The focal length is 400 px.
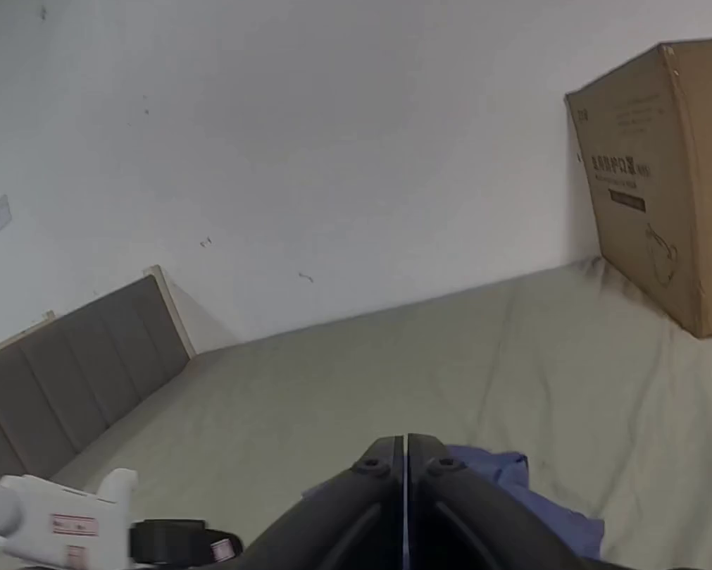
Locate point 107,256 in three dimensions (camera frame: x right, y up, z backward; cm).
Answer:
(-107.7, 11.4, -152.5)

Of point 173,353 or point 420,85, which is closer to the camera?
point 420,85

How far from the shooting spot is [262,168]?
124.2 centimetres

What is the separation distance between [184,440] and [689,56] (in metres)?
1.201

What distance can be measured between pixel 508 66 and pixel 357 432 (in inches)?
40.16

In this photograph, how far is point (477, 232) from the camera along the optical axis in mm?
1138

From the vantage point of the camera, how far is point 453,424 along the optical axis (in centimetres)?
58.3

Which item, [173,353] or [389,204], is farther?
[173,353]

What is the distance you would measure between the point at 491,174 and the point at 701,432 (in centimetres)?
89.4

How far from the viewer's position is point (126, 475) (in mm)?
291

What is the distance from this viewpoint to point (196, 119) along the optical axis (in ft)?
4.095

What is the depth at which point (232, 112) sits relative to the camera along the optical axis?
121.1 centimetres

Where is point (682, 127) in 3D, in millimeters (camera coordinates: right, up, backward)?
(476, 235, -424)

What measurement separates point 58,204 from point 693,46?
2.212m

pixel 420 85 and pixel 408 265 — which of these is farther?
pixel 408 265

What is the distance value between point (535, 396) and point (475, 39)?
97.1cm

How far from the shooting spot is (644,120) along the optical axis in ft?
1.757

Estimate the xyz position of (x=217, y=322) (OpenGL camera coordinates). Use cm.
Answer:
(-52.5, -14.1, -146.5)

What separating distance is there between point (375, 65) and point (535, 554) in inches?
48.15

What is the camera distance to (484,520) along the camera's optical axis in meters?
0.067

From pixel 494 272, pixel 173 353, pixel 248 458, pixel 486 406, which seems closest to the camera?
pixel 486 406

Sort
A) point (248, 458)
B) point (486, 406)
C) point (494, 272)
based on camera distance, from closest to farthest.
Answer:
point (486, 406) < point (248, 458) < point (494, 272)

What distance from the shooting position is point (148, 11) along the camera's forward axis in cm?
117.2
